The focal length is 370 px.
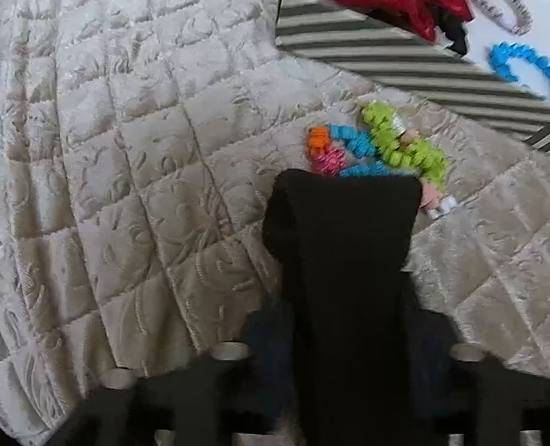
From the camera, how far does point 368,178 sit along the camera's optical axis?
12.1 cm

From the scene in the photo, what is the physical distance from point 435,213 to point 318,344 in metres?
0.084

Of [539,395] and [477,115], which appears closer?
[539,395]

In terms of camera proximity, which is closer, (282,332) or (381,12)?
(282,332)

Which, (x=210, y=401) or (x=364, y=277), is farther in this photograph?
(x=364, y=277)

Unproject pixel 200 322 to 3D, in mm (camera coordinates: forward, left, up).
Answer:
(127, 27, -35)

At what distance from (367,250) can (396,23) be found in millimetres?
134

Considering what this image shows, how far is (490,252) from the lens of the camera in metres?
0.145

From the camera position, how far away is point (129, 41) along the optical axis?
0.567 ft

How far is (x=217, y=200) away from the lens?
0.144 m

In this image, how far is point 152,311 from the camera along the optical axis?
12.7 centimetres

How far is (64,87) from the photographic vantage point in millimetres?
159

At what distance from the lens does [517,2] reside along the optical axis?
0.208 meters

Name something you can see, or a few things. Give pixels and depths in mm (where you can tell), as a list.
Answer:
- silver bracelet (499,2)
- striped box (411,66): 153 mm
- blue bead bracelet (532,72)
- quilt (108,72): 165 mm
- black fabric band (350,258)

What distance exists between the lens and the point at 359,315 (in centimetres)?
10.2

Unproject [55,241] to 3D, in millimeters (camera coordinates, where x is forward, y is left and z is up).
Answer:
(131, 89, -9)

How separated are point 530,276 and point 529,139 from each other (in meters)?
0.077

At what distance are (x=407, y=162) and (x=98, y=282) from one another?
131mm
